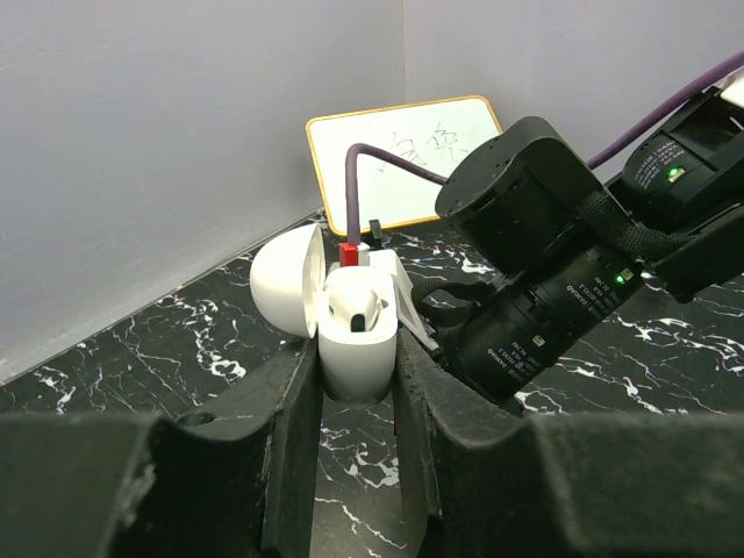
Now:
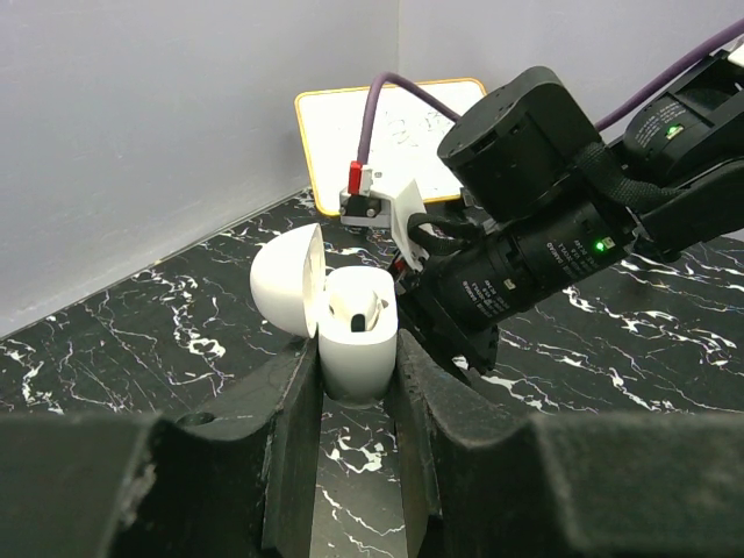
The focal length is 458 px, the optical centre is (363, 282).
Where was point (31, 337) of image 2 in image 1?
[64, 364]
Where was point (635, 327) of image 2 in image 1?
[649, 335]
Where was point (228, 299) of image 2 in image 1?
[247, 321]
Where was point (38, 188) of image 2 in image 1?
[68, 223]
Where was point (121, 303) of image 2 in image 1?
[146, 329]
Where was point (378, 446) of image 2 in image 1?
[394, 461]
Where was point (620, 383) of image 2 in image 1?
[634, 392]
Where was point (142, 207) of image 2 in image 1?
[163, 235]
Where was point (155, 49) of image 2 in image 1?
[172, 87]
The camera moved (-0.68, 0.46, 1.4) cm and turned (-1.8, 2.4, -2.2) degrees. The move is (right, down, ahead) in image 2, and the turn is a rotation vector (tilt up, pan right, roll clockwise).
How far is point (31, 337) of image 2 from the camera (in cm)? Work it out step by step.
Match in image 1: (64, 364)
Lens distortion: small
Without the rotation = (64, 364) rotated by (1.8, -2.4, 2.2) degrees = (35, 339)
Shift in x = 35 − 31 = 4 px, too small to triangulate
Depth by eye ≈ 46.8 cm
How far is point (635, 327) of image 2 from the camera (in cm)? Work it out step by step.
Match in image 1: (649, 335)
Lens distortion: small
Without the rotation = (649, 335) rotated by (1.8, -2.4, 2.2) degrees = (620, 330)
Shift in x = 620 − 635 = -15 px
Pixels from centre = 620 − 363 = 257 px
Depth = (focal length × move right − pixels from centre × move ahead) / shift = (458 × (-0.68) − 257 × 1.4) / (-15) = (-311.44 − 359.8) / (-15) = -671.24 / (-15) = 44.7 cm
